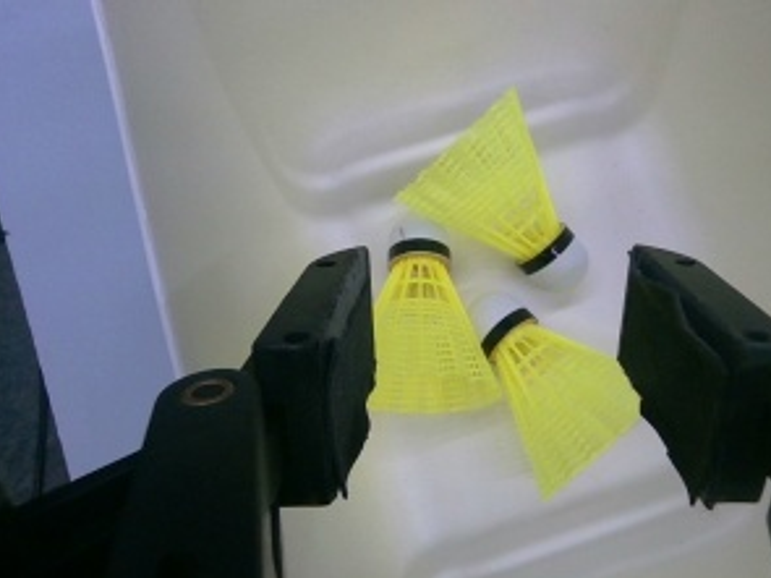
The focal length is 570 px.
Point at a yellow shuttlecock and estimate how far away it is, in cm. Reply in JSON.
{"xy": [435, 375], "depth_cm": 22.7}
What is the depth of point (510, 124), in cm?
21.7
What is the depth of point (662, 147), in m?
0.256
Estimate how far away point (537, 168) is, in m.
0.226
